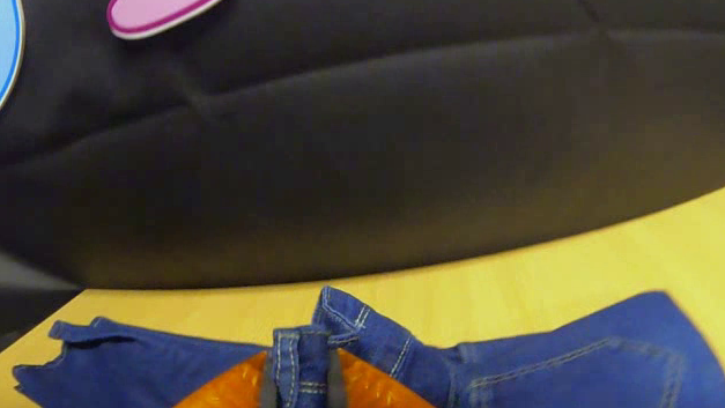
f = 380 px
the depth at the wooden table at (537, 283)?
32.8 cm

Along the viewing direction, how far away is the black cloth wall at (363, 145)?
29.3 cm

What's the camera depth reading for the surface at (475, 118)?
27.8 cm

hey which is further back, the surface at (45, 287) or the surface at (503, 316)
the surface at (45, 287)

depth of the surface at (197, 34)
23.2 cm

Would you say the surface at (402, 305) sits under 23 cm away from the camera? Return a boolean.
false

